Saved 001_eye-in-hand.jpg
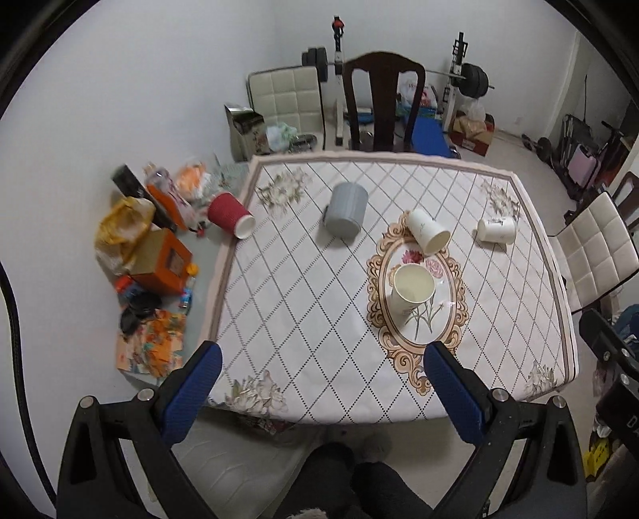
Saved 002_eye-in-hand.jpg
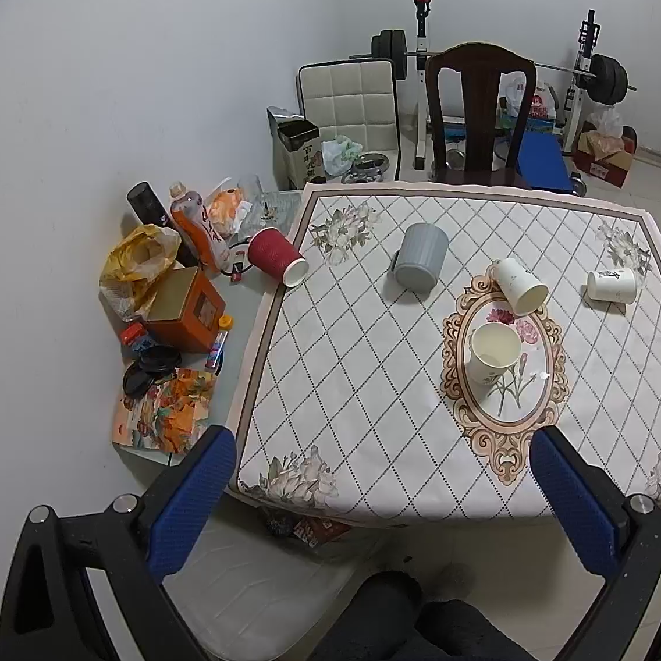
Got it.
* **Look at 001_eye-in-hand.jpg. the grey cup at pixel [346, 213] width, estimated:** 8 cm.
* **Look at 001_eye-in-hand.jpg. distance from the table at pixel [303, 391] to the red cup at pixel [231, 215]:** 40 cm.
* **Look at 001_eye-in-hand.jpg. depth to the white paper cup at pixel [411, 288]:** 39 cm.
